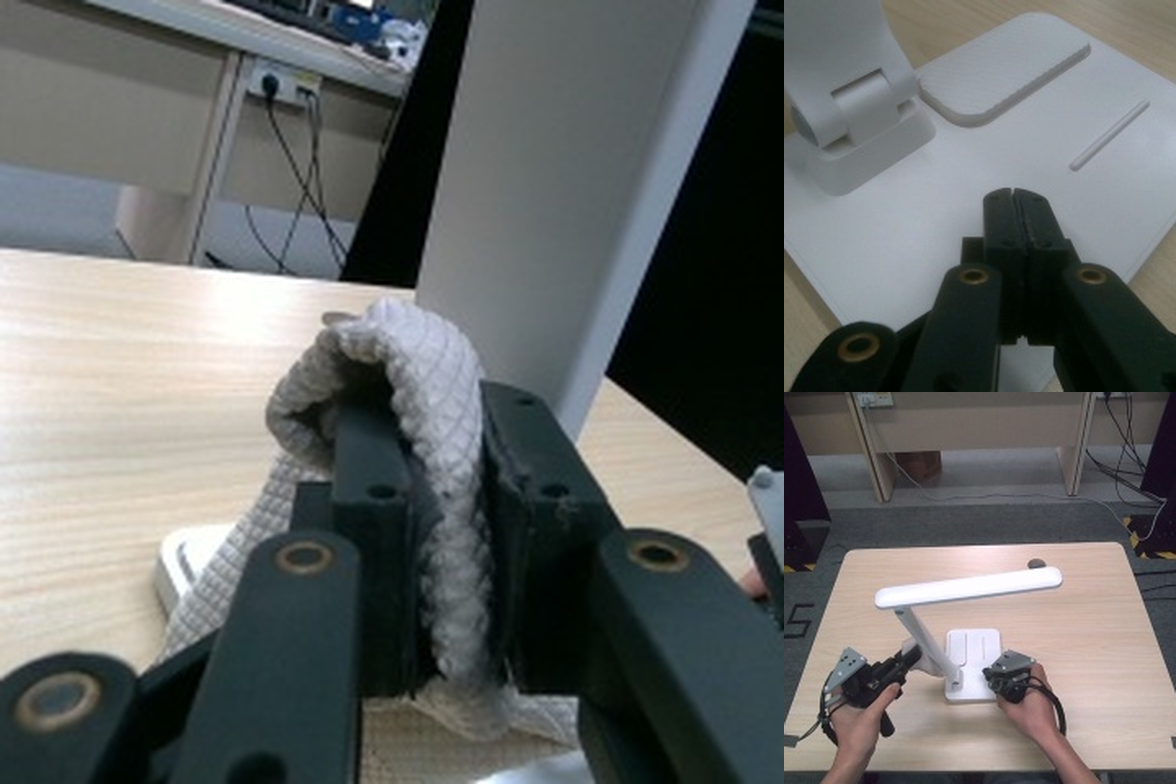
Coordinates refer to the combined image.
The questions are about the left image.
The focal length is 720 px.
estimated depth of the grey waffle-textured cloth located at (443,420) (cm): 9.2
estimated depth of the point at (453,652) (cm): 8.3
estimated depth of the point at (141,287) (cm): 50.8
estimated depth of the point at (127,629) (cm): 26.4
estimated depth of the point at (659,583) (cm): 6.6
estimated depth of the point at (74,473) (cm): 32.4
